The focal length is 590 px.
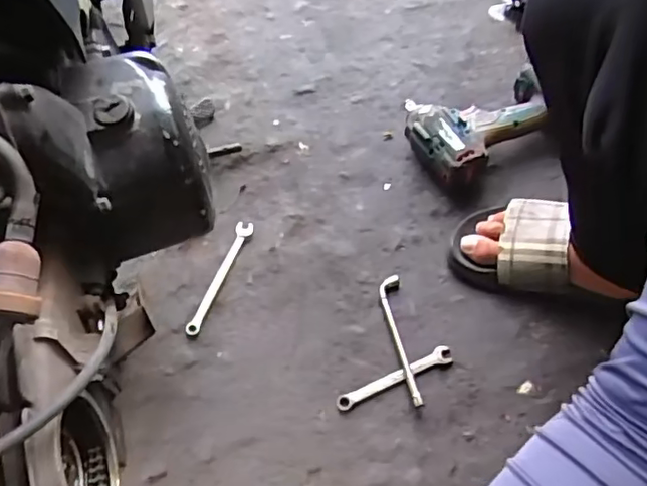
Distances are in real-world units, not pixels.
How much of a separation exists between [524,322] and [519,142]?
245mm

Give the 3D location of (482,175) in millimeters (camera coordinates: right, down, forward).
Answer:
(209, -89, 769)

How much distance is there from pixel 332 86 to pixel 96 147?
54.8 cm

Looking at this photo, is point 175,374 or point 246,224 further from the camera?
point 246,224

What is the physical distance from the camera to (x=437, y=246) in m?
0.730

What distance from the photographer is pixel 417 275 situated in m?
0.711

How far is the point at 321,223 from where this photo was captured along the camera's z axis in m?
0.752

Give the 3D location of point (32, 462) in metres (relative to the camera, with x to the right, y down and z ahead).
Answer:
(-0.135, 0.102, 0.272)

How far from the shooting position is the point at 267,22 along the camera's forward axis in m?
0.950

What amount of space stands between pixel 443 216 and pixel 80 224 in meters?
0.490

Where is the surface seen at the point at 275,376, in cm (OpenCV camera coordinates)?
(-5.4, 15.0, 65.9)

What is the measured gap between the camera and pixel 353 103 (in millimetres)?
847

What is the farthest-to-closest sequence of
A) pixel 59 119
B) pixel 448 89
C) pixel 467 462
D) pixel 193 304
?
pixel 448 89, pixel 193 304, pixel 467 462, pixel 59 119

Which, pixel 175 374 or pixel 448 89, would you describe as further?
pixel 448 89

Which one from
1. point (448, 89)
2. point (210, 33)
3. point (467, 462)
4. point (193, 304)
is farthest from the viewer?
point (210, 33)

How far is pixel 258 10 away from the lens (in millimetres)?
962

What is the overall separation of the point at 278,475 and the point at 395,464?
122mm

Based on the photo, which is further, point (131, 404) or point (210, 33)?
point (210, 33)

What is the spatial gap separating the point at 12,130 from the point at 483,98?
662 millimetres

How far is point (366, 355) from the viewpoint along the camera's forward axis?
665 millimetres

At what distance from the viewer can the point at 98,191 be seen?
369mm

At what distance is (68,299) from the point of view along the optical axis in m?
0.359

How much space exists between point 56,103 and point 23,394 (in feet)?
0.535
